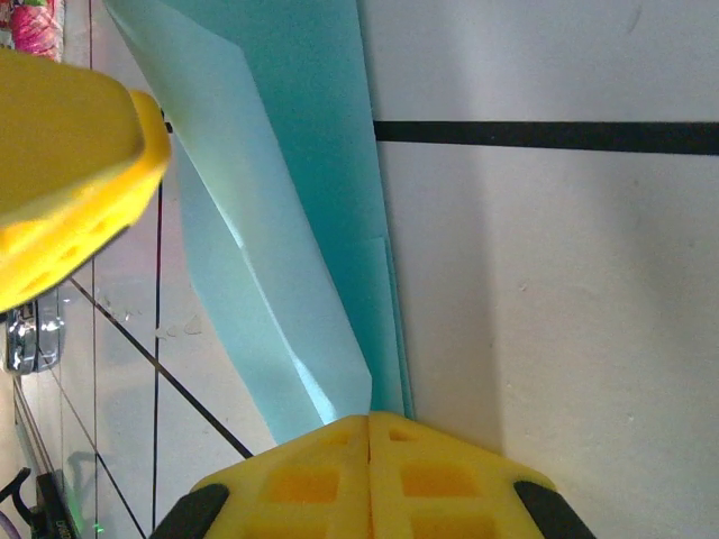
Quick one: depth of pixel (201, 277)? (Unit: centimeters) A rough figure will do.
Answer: 16 centimeters
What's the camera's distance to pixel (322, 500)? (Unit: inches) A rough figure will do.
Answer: 3 inches
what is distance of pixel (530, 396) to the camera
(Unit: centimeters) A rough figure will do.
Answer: 7 centimeters
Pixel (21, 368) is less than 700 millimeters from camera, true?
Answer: yes
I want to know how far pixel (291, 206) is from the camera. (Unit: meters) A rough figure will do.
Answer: 0.10 meters
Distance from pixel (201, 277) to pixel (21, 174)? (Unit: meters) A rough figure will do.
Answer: 0.09 meters
